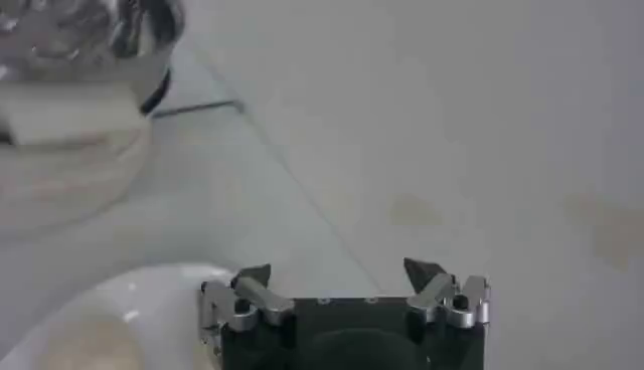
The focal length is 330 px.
the surface at 81,112 to the surface at 483,123 straight line: 40cm
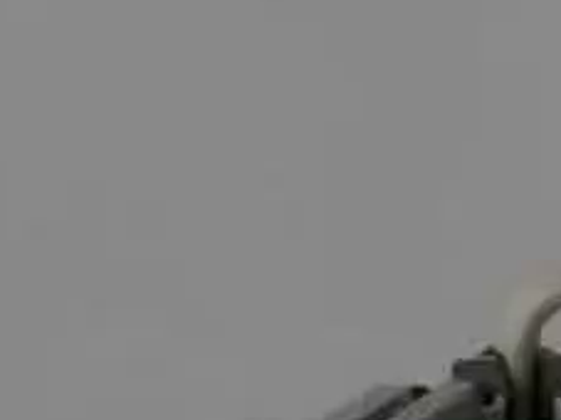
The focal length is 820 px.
the surface at 233,6 to the surface at 6,418 straight line: 29cm
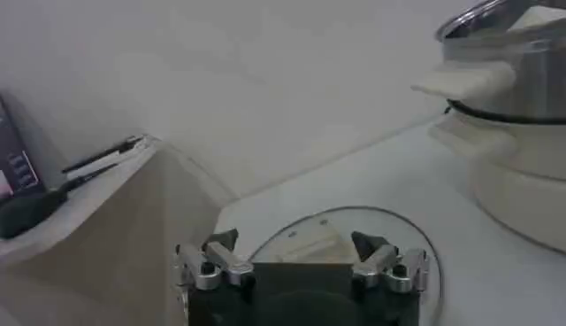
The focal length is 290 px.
the surface at 433,247 to the surface at 377,26 straight line: 42cm
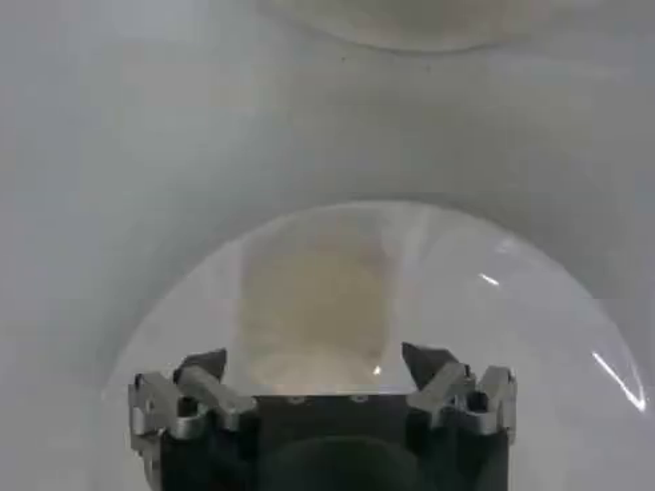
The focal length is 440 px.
the surface at 123,160 to the surface at 586,55 straight line: 28cm
